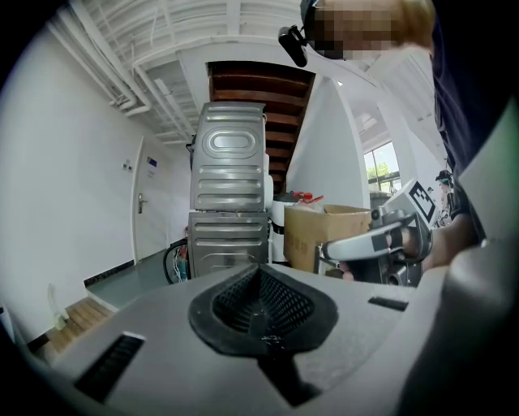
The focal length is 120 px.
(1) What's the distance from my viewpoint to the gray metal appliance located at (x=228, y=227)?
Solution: Approximately 73.5 cm.
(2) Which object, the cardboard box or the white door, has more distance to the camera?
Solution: It's the white door.
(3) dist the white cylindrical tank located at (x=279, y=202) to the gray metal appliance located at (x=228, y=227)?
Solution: Estimated: 80.0 cm.
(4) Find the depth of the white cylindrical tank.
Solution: Its depth is about 139.1 cm.
